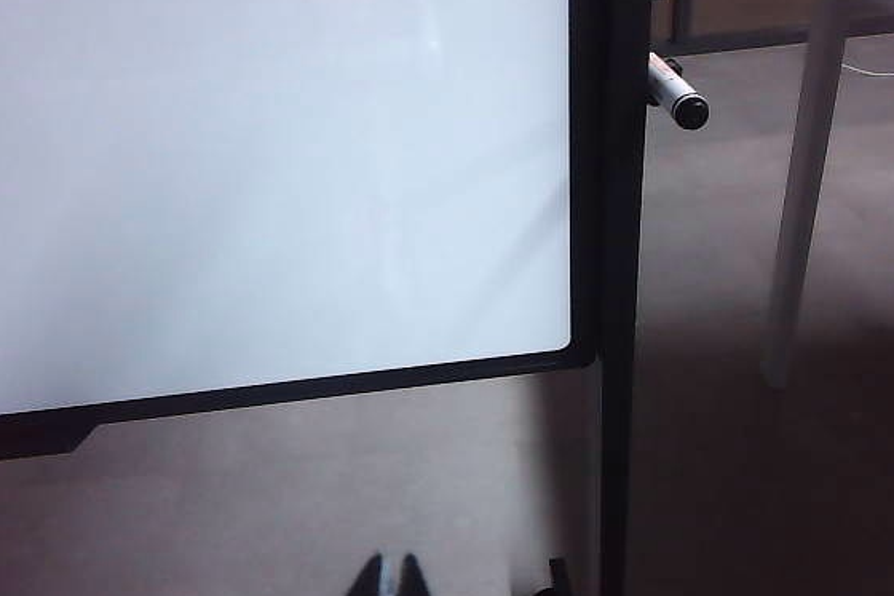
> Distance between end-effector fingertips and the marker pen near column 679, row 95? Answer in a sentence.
Distance from the claw tips to the marker pen near column 679, row 95 is estimated at 0.308 metres.
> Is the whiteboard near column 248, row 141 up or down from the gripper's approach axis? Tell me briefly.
Go down.
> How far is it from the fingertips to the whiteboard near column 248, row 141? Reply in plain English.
Distance from the fingertips to the whiteboard near column 248, row 141: 0.324 metres.
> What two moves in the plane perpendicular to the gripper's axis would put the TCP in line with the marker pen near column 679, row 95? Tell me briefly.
You'd move 0.108 metres to the right and 0.025 metres down.
